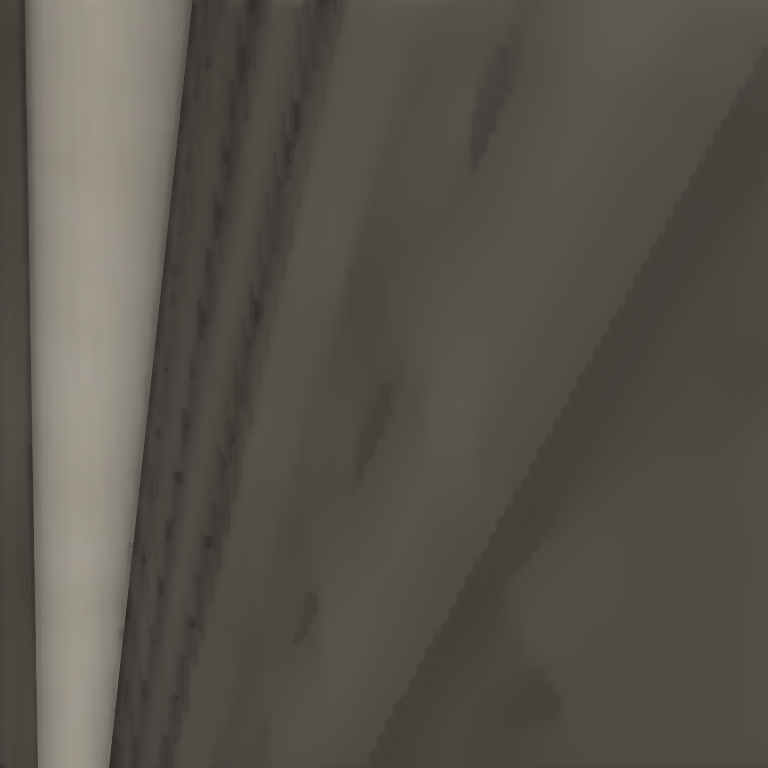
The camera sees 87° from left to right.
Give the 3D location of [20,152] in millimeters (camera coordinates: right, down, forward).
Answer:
(-258, -164, 287)

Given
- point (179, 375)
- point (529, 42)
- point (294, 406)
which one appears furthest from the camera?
point (179, 375)

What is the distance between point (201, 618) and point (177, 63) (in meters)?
0.41

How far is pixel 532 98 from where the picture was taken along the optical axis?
6.2 centimetres

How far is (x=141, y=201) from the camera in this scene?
0.36 metres

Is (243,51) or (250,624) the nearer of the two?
(250,624)

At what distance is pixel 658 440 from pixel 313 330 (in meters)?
0.09

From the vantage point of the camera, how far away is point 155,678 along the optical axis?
341 mm

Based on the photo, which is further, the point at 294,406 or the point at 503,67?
the point at 294,406

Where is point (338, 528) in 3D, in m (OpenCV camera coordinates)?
(-0.012, 0.037, 0.105)

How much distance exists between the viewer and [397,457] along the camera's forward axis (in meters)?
0.09

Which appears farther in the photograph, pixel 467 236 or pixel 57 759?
pixel 57 759

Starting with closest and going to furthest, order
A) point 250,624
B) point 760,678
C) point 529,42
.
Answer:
point 760,678 < point 529,42 < point 250,624

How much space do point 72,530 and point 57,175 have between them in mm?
394

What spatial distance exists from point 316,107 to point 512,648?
14.7 centimetres

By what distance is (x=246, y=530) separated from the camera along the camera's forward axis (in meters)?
0.16

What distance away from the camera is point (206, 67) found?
0.26 meters

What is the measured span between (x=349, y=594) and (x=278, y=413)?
0.214 feet

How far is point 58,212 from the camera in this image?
0.34 metres

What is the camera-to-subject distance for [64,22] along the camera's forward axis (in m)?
0.29

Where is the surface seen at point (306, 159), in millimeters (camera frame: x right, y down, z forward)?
(-25, -72, 130)

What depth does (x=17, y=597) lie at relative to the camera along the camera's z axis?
365mm

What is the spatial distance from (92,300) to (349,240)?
1.265 ft
